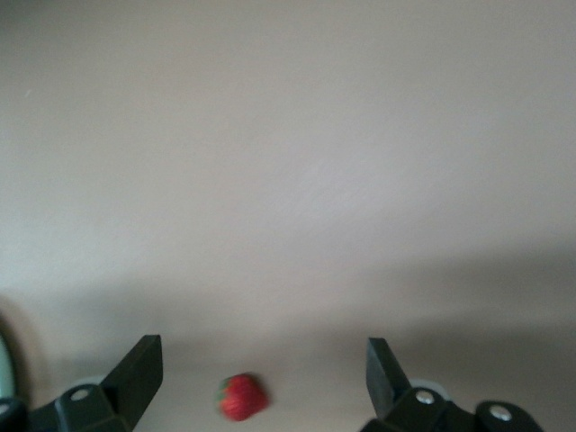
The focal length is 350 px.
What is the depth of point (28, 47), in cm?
39.3
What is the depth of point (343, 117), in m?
0.264
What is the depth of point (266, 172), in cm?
28.7
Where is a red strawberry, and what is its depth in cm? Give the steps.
Pixel: (243, 398)
Opposite edges: (219, 408), (260, 385)
Apparent size = √((260 - 219)² + (408 - 385)²) = 47 px
Real size ≈ 3.6 cm
Depth = focal length × real size / apparent size = 350 × 3.6 / 47 = 26.8 cm
